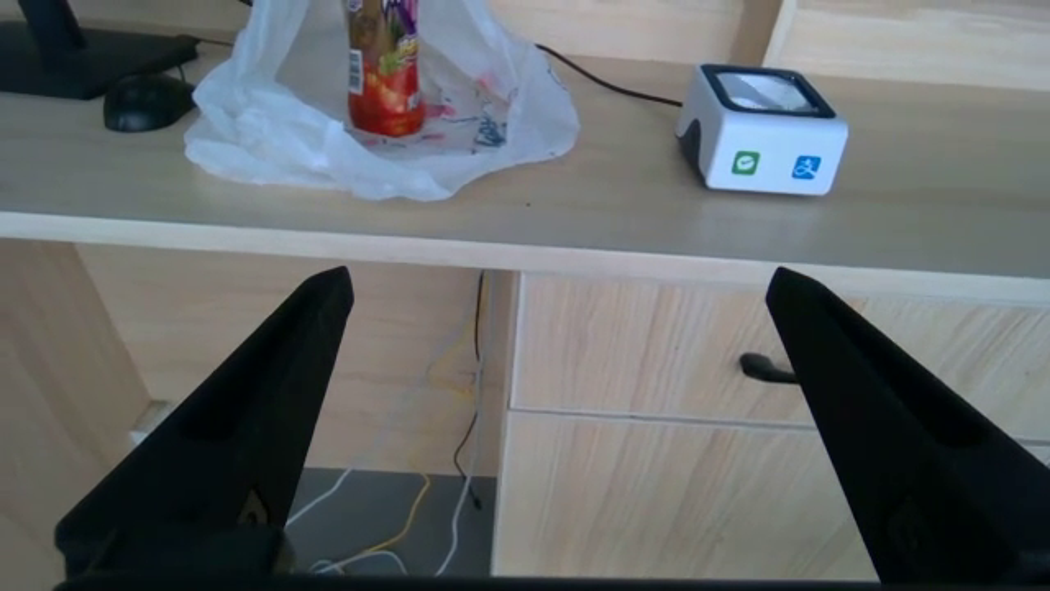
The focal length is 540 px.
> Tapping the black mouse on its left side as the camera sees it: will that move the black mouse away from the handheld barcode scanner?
no
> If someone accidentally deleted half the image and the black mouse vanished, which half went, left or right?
left
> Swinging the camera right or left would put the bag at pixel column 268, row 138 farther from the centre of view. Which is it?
right
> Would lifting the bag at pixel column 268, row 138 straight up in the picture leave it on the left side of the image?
yes
